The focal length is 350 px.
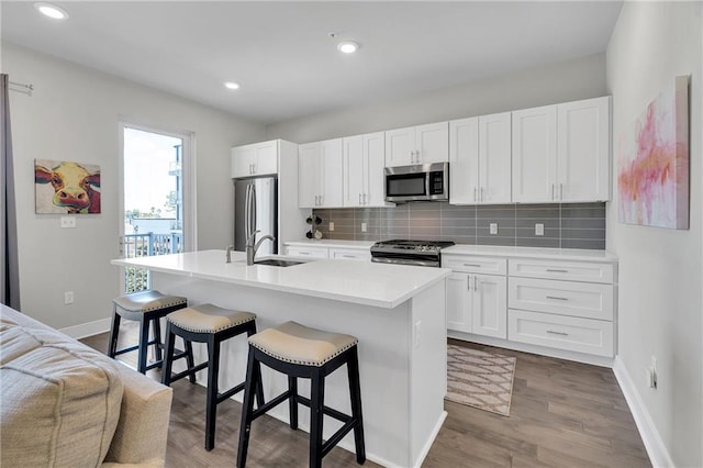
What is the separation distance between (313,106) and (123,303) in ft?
11.1

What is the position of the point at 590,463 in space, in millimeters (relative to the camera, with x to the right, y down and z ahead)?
(1181, 1133, 1718)

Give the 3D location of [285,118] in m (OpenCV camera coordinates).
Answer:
(-1.00, -1.74, 5.23)

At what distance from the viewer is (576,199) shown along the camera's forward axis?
3.04 meters

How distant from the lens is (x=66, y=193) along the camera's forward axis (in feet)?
11.0

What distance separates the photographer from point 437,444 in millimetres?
1866

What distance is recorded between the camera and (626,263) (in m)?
2.41

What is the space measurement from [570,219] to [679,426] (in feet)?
7.28

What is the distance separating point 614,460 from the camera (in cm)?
173

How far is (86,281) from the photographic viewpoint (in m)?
3.55

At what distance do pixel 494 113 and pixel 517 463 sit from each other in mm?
3115

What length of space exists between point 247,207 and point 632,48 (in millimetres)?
2755

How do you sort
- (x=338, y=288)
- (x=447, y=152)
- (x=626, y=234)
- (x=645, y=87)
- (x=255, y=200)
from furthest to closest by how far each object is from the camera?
(x=255, y=200)
(x=447, y=152)
(x=626, y=234)
(x=645, y=87)
(x=338, y=288)

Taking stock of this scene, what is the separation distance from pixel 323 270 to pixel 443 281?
28.5 inches

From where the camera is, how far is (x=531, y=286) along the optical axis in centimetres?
299

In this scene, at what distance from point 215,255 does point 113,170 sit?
1887mm

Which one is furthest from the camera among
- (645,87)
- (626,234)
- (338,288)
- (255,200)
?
(255,200)

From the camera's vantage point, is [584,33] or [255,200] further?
[255,200]

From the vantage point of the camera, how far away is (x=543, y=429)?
1992 millimetres

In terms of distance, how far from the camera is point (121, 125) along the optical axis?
12.7 feet

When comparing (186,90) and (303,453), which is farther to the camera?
(186,90)

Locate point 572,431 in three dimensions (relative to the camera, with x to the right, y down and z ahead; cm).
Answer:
(125, 112, 197)

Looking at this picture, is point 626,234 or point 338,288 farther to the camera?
point 626,234
